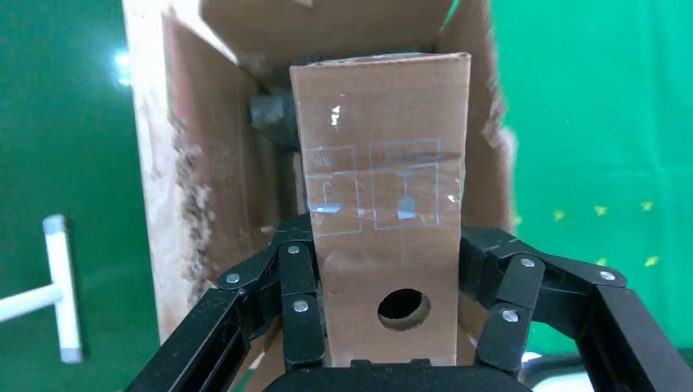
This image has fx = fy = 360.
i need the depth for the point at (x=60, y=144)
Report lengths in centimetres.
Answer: Close to 43.7 cm.
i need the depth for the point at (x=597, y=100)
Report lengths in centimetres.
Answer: Close to 41.2 cm.
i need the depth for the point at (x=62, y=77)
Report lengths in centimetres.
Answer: Close to 42.5 cm.
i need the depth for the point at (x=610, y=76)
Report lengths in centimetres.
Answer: Close to 40.8 cm.
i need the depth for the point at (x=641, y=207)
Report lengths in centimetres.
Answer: Close to 42.9 cm.
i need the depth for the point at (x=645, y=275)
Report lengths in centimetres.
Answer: Close to 44.2 cm.
